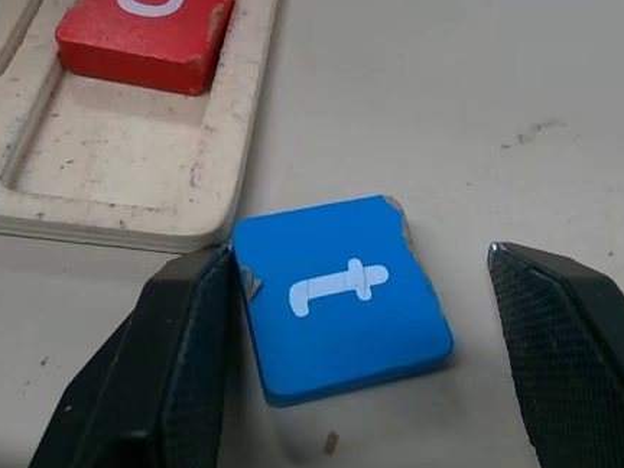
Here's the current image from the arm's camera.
Would a robot that believes the blue block @ [347, 318] is further right than the red block @ [145, 23] in this view be mistaken?
Answer: no
Starting above the red block @ [145, 23], does the gripper need to move left in the image to reach the blue block @ [347, 318]?
Answer: no
